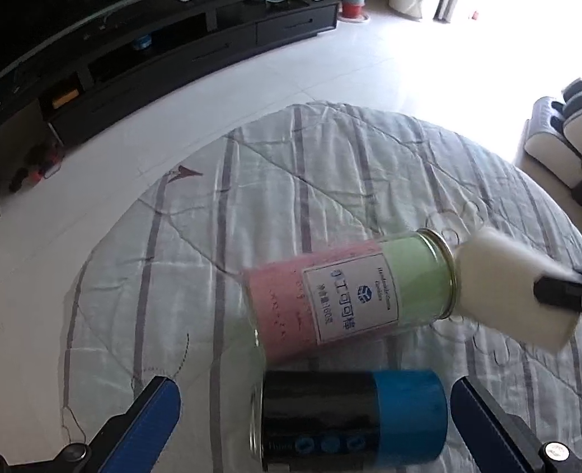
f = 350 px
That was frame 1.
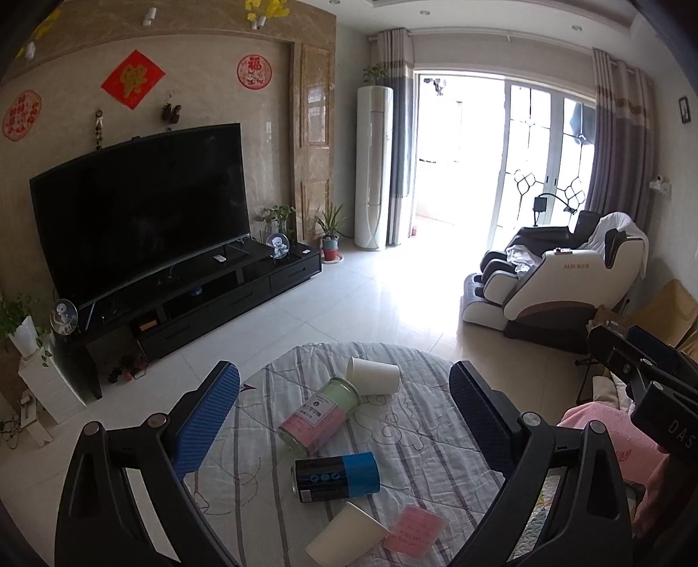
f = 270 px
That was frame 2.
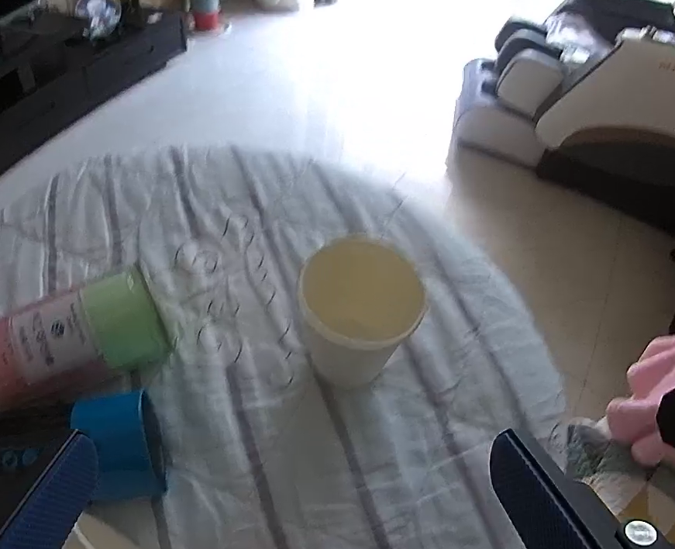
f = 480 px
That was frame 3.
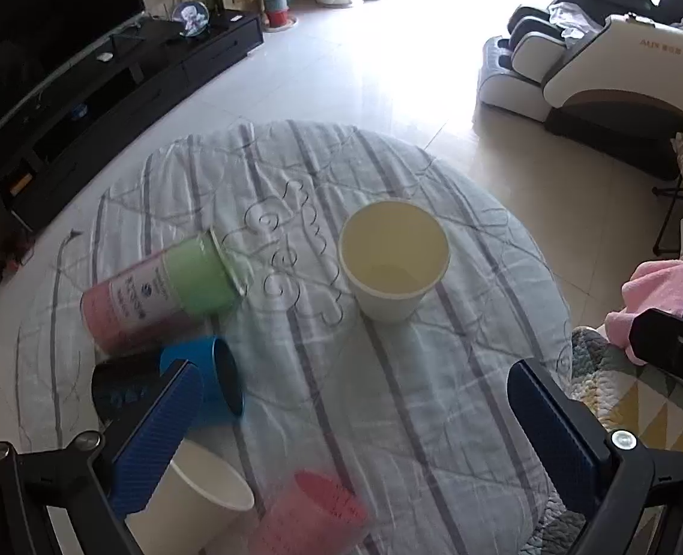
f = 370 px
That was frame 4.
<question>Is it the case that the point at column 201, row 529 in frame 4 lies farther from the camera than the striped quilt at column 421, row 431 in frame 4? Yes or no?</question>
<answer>no</answer>
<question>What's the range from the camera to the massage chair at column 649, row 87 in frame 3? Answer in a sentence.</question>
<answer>I'd estimate 46.0 in.</answer>
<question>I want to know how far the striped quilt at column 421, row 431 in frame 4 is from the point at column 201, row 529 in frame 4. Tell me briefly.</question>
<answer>About 6.9 in, straight-line.</answer>
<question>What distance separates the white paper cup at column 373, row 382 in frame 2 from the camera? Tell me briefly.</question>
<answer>Close to 17.1 in.</answer>
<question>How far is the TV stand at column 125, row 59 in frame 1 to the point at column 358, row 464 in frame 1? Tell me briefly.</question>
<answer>Looks like 62.6 in.</answer>
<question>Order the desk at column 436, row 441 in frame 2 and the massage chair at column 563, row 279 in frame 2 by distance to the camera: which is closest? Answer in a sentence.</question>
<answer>The desk is the nearer one.</answer>
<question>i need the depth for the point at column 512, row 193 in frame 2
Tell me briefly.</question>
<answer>Approximately 85.4 in.</answer>
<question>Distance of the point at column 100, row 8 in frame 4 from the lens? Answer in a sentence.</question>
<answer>The depth is 40.3 in.</answer>
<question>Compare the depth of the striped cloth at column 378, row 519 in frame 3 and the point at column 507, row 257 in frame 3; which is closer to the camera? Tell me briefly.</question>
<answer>Closer: the striped cloth at column 378, row 519 in frame 3</answer>
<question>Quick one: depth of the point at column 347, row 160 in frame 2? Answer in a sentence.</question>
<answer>It's roughly 101.6 in from the lens.</answer>
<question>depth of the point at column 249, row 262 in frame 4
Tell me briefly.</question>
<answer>Roughly 13.0 in.</answer>
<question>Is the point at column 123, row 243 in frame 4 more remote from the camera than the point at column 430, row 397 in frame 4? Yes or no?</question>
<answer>yes</answer>
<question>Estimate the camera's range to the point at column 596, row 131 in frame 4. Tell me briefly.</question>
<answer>About 50.1 in from the camera.</answer>
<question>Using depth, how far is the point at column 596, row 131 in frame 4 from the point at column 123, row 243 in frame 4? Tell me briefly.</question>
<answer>About 69.4 in, straight-line.</answer>
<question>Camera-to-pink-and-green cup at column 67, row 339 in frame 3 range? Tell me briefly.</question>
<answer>Close to 9.9 in.</answer>
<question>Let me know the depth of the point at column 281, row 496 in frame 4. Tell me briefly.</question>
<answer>Roughly 7.9 in.</answer>
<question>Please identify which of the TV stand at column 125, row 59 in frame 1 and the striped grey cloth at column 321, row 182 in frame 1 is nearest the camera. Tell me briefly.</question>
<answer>The striped grey cloth, by the look of it.</answer>
